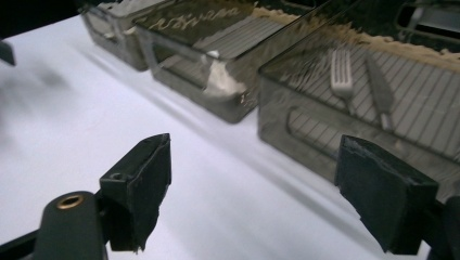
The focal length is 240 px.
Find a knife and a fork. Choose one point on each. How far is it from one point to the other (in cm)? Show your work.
Knife: at (381, 92), depth ≈ 26.9 cm
Fork: at (341, 74), depth ≈ 29.5 cm
Difference in the image plane ≈ 4.4 cm
Depth difference = 29.5 - 26.9 = 2.6 cm
Total distance = √(difference in the image plane² + depth difference²) = √(4.4² + 2.6²) = 5.1 cm
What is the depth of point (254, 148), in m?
0.226
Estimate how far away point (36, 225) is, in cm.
18.9
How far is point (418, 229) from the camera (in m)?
0.065
